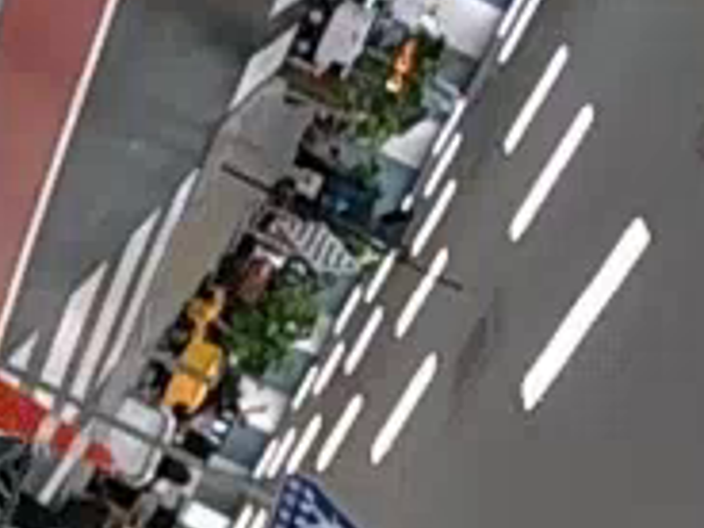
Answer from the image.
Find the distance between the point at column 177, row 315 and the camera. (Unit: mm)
10034 millimetres
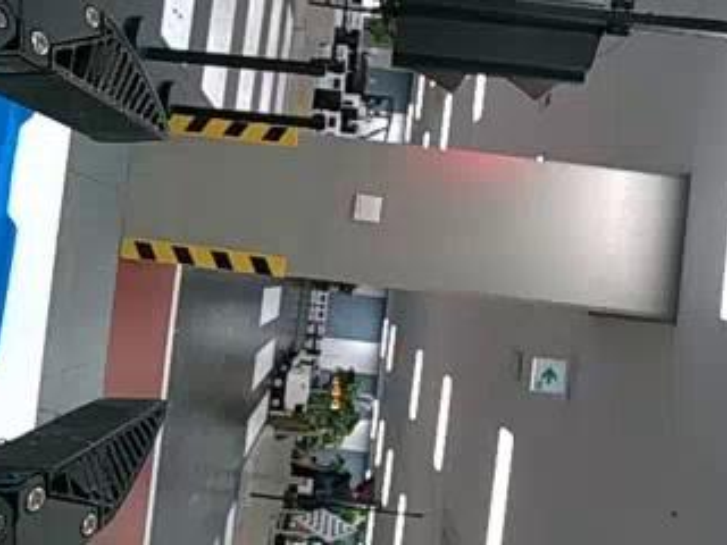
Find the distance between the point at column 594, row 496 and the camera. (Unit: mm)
2923 millimetres
